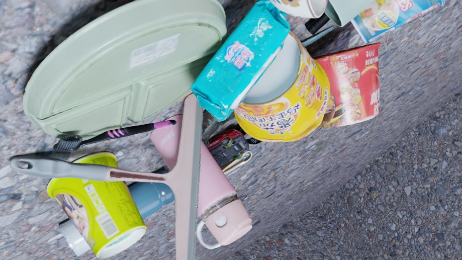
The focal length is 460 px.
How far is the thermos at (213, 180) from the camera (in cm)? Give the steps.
Edge pixels: (167, 119), (235, 241)
Real span across the view ≈ 20.7 cm
Span in the image = √((235 - 167)² + (241 - 119)²) = 140 px
Depth = focal length · real span / span in the image = 460 · 20.7 / 140 = 68.0 cm
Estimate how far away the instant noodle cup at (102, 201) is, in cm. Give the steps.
Edge pixels: (74, 161), (115, 255)
Real span across the view ≈ 14.7 cm
Span in the image = √((115 - 74)² + (255 - 161)²) = 103 px
Depth = focal length · real span / span in the image = 460 · 14.7 / 103 = 65.7 cm
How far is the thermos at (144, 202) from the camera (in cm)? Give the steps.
Edge pixels: (61, 233), (168, 171)
Real span across the view ≈ 21.9 cm
Span in the image = √((168 - 61)² + (233 - 171)²) = 124 px
Depth = focal length · real span / span in the image = 460 · 21.9 / 124 = 81.2 cm
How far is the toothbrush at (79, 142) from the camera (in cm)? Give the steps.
Edge pixels: (56, 143), (173, 124)
Real span across the view ≈ 14.2 cm
Span in the image = √((173 - 56)² + (143 - 124)²) = 119 px
Depth = focal length · real span / span in the image = 460 · 14.2 / 119 = 54.9 cm
